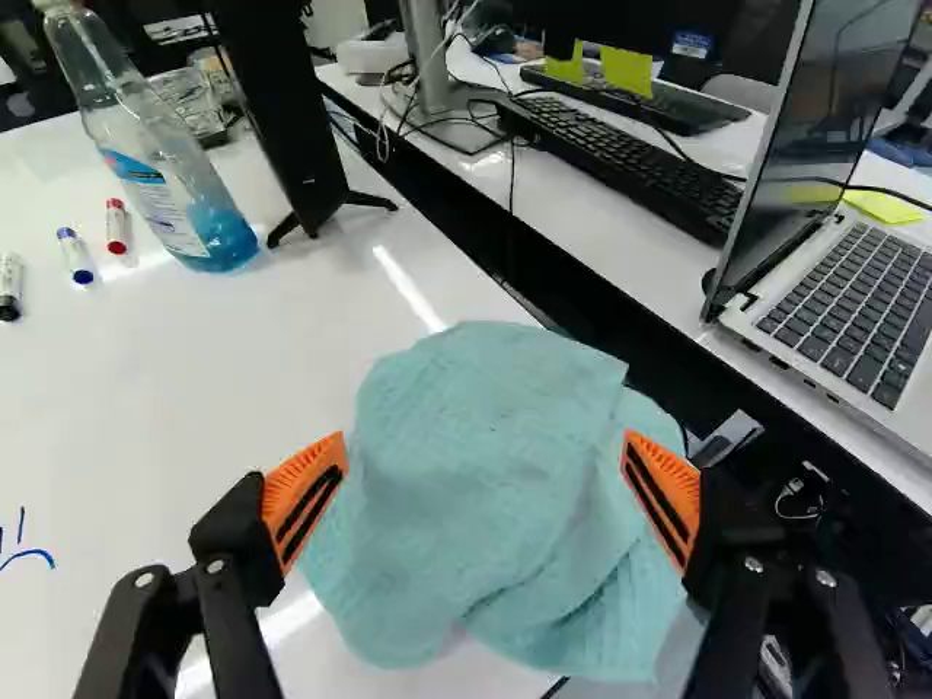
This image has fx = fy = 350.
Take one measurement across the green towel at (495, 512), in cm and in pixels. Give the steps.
True size ≈ 18.7 cm
Endpoints: (488, 644), (507, 323)
Size in the image = √((507 − 488)² + (644 − 323)²) = 322 px
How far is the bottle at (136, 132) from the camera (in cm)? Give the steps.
True size ≈ 6.7 cm
Endpoints: (103, 155), (173, 109)
Size in the image = √((173 − 103)² + (155 − 109)²) = 84 px
Depth = focal length × true size ÷ size in the image = 350 × 6.7 ÷ 84 = 27.9 cm
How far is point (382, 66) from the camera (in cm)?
74.3
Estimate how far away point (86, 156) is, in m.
0.541
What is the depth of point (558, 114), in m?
0.538
